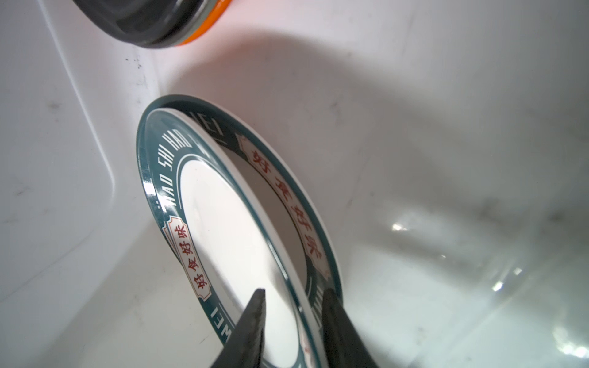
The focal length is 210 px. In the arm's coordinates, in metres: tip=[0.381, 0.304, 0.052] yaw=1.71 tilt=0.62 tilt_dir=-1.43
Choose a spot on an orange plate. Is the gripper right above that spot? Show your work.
Orange plate: at (206, 25)
Where the gripper would land: (322, 255)
Offset right in the picture ≈ -0.040 m
Offset up in the picture ≈ 0.101 m
Picture right, in the arm's axes = (cos(yaw), sin(yaw)) = (cos(1.71), sin(1.71)) = (-0.139, 0.990)
Picture up, in the arm's axes = (-sin(yaw), cos(yaw)) = (-0.990, -0.139)
Move = offset right × picture right + offset up × picture up = -0.040 × (-0.139, 0.990) + 0.101 × (-0.990, -0.139) = (-0.094, -0.054) m
New position = tip + move = (0.381, 0.304) + (-0.094, -0.054) = (0.287, 0.250) m
Distance to move = √((-0.094)² + (-0.054)²) = 0.108 m
Lined up (within 0.02 m)? 0.108 ≥ 0.02, so no
